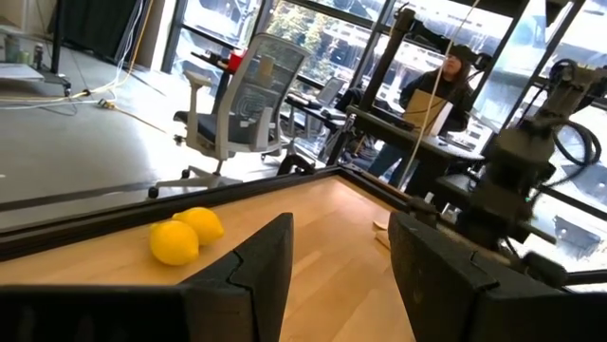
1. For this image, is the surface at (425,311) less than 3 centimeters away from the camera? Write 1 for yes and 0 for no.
0
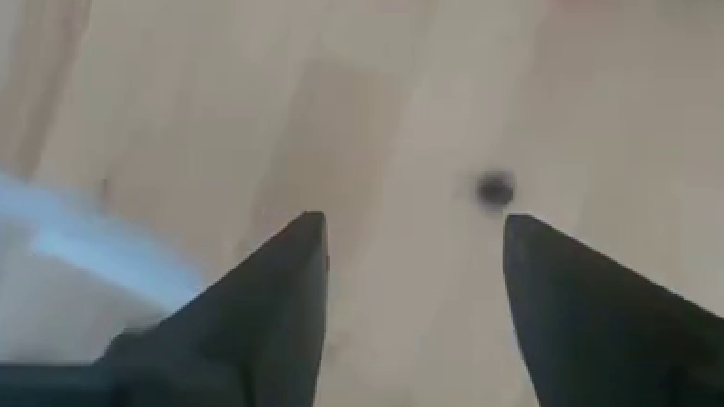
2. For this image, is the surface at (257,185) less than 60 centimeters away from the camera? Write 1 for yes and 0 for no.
1
